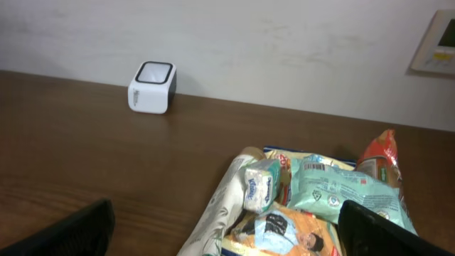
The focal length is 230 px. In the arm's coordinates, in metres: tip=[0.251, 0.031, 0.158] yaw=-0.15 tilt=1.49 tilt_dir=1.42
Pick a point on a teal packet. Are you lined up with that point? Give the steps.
Teal packet: at (325, 185)
Where the gripper would land, going straight down: below the image
Error right in the image ≈ 0.116 m
Error up in the image ≈ 0.124 m
Image right, in the arm's axes = (cos(yaw), sin(yaw)) = (cos(-0.15), sin(-0.15)) = (0.989, -0.149)
Image up, in the arm's axes = (-sin(yaw), cos(yaw)) = (0.149, 0.989)
Move = error right * image right + error up * image up = 0.116 * (0.989, -0.149) + 0.124 * (0.149, 0.989) = (0.133, 0.105) m
New position = tip + move = (0.251, 0.031) + (0.133, 0.105) = (0.384, 0.136) m
Distance to move = sqrt(0.133^2 + 0.105^2) = 0.169 m
Lined up (within 0.02 m)? 0.169 >= 0.02, so no
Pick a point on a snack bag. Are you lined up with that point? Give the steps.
Snack bag: at (263, 171)
Where the gripper would land, going straight down: below the image
Error right in the image ≈ 0.048 m
Error up in the image ≈ 0.141 m
Image right, in the arm's axes = (cos(yaw), sin(yaw)) = (cos(-0.15), sin(-0.15)) = (0.989, -0.149)
Image up, in the arm's axes = (-sin(yaw), cos(yaw)) = (0.149, 0.989)
Move = error right * image right + error up * image up = 0.048 * (0.989, -0.149) + 0.141 * (0.149, 0.989) = (0.068, 0.132) m
New position = tip + move = (0.251, 0.031) + (0.068, 0.132) = (0.319, 0.163) m
Distance to move = sqrt(0.068^2 + 0.132^2) = 0.148 m
Lined up (within 0.02 m)? 0.148 >= 0.02, so no
